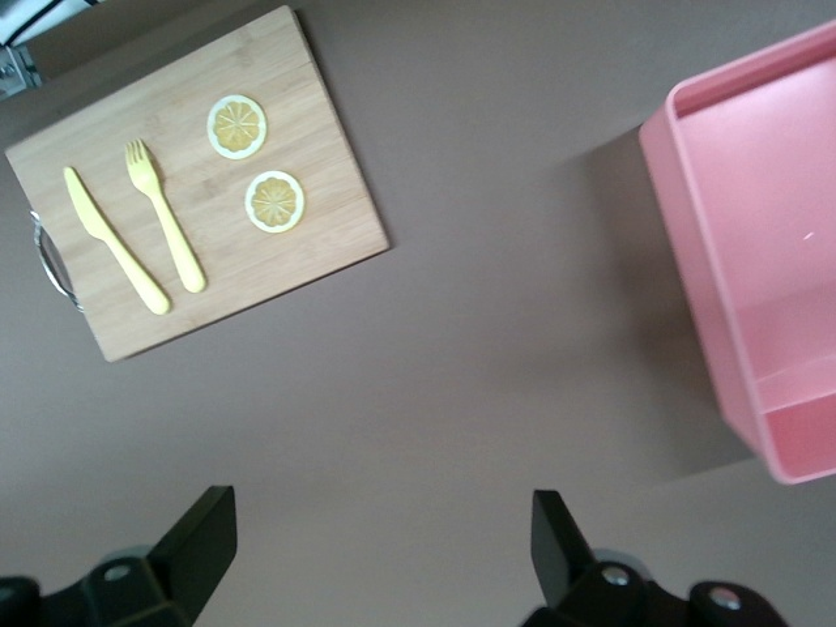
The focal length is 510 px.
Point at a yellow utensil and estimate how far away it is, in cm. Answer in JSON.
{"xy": [140, 169], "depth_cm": 49.2}
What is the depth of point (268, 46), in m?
0.47
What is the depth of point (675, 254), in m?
0.47
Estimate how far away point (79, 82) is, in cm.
50.6
